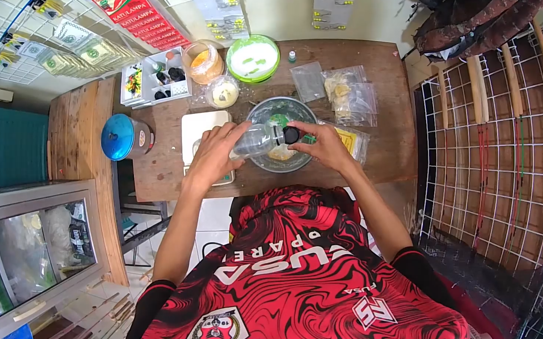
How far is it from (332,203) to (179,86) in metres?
0.59

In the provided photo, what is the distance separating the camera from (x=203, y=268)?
0.33 m

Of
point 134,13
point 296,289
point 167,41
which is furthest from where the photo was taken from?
point 167,41

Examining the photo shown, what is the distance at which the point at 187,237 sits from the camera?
1.262 ft

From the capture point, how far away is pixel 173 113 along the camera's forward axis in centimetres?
68.4

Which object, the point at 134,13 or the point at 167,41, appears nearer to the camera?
the point at 134,13

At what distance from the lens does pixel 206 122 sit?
63.2 centimetres

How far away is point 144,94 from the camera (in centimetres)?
61.0

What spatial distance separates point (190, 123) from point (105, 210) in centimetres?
43.4

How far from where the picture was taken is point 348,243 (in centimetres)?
37.8

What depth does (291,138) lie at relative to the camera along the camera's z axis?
0.48 m

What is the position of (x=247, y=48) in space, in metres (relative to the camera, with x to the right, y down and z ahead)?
(-0.076, -0.394, 0.666)

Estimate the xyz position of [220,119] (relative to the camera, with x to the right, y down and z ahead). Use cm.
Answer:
(-14.9, -14.4, 64.0)

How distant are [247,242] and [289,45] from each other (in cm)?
61.5

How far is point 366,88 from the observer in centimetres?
63.7

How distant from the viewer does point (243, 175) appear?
0.69 metres

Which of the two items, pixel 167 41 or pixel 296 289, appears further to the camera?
pixel 167 41

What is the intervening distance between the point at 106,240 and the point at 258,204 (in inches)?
23.51

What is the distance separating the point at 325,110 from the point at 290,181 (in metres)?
0.24

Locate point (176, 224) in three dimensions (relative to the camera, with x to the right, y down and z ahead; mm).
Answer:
(-169, 98, 373)

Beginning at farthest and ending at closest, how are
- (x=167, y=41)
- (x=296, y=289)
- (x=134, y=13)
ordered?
(x=167, y=41) → (x=134, y=13) → (x=296, y=289)

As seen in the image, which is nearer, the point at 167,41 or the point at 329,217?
the point at 329,217

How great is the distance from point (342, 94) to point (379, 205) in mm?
368
